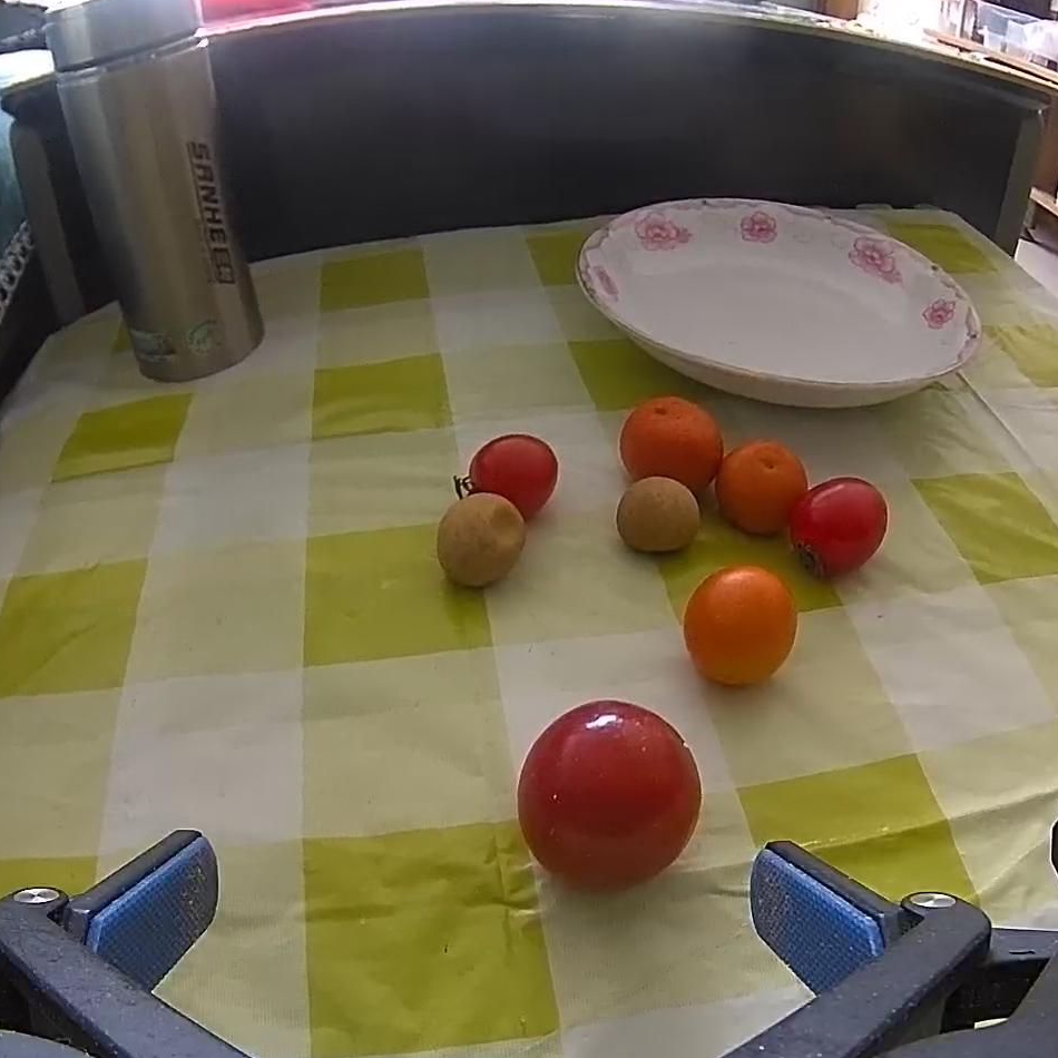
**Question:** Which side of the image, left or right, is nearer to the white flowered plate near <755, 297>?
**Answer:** Right.

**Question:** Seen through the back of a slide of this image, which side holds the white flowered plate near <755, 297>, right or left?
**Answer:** Left.

